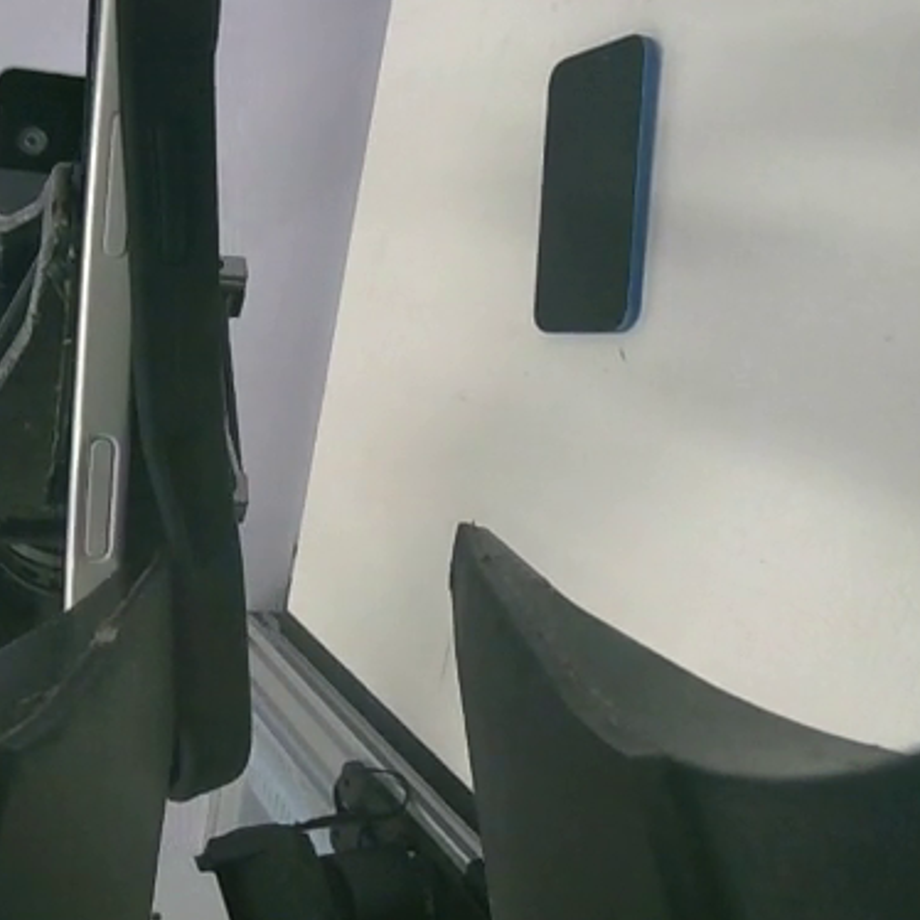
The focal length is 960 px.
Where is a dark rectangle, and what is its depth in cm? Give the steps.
Position in the image: (598, 183)
Edges: (587, 333), (605, 45)
Size in pixels = sqrt((605 - 587)^2 + (333 - 45)^2) = 289 px
Real size: about 14.4 cm
Depth = focal length * real size / size in pixels = 960 * 14.4 / 289 = 47.8 cm
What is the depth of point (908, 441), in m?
0.35
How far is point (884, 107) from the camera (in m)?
0.36
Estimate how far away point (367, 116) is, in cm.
77.6
